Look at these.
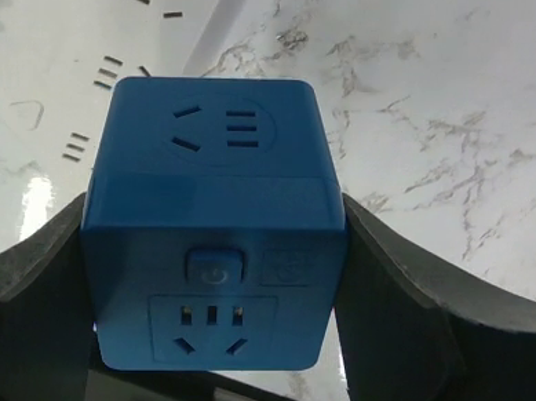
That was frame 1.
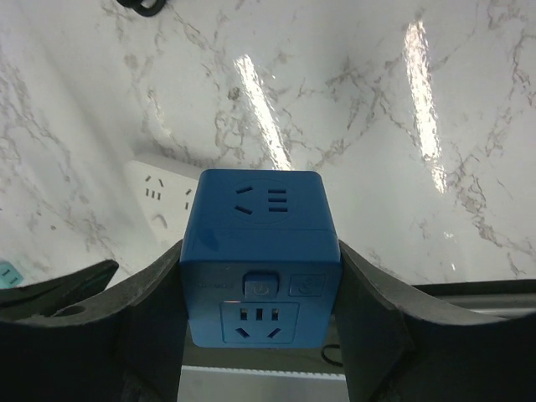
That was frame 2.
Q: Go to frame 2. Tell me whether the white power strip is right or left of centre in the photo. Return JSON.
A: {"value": "left"}
